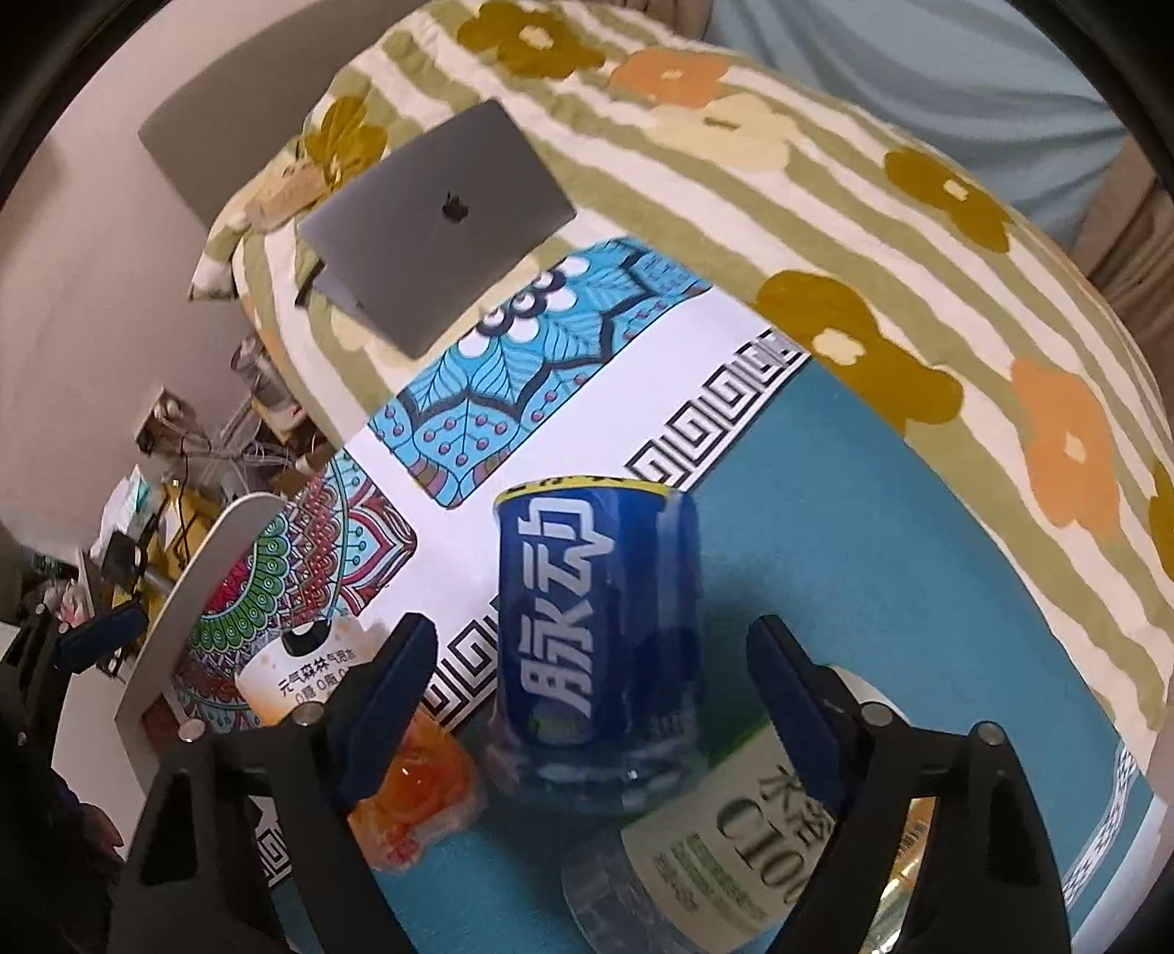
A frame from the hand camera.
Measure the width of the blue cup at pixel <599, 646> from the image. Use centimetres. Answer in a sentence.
For the blue cup at pixel <599, 646>, the width is 5.2 centimetres.
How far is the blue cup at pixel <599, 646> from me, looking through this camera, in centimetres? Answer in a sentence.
In camera coordinates, the blue cup at pixel <599, 646> has a depth of 9.9 centimetres.
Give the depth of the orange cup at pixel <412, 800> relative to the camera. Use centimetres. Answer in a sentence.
The orange cup at pixel <412, 800> lies at roughly 9.9 centimetres from the camera.
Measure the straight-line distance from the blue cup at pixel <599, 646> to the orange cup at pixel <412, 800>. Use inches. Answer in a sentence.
The estimated distance from the orange cup at pixel <412, 800> to the blue cup at pixel <599, 646> is 2.9 inches.
